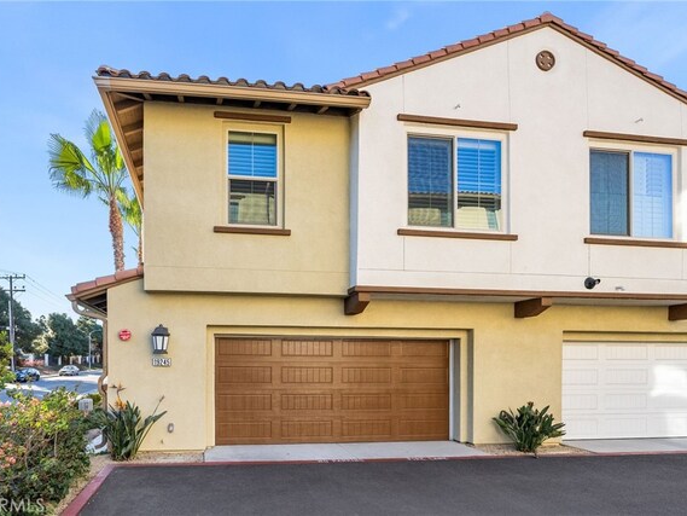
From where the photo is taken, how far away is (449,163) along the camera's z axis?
1029 centimetres

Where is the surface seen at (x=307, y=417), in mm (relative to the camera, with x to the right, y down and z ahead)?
(-664, 2921, 10546)

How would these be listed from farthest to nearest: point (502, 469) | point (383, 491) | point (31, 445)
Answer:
point (502, 469) > point (383, 491) > point (31, 445)

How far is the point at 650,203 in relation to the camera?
10984mm

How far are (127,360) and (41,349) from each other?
6735cm

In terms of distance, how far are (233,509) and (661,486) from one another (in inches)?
240

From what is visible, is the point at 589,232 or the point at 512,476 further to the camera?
the point at 589,232

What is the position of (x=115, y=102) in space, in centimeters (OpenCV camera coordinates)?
(-383, -262, 969)

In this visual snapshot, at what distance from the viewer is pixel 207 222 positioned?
9749 millimetres

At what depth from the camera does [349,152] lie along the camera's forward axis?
10.3 meters

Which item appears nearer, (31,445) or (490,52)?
(31,445)

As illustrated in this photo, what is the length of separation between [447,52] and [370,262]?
3.99m

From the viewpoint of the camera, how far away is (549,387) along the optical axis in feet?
36.1

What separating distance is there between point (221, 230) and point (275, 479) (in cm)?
410

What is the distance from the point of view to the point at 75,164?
56.7ft

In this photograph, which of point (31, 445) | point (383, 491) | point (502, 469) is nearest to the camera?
point (31, 445)

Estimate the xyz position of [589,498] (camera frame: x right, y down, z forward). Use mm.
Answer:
(3261, 3181, 7583)

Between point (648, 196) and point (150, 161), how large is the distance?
921cm

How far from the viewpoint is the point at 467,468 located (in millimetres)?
9013

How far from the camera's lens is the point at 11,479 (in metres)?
5.70

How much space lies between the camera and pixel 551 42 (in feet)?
34.9

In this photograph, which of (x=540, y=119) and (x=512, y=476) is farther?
(x=540, y=119)

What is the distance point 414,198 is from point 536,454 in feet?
16.3
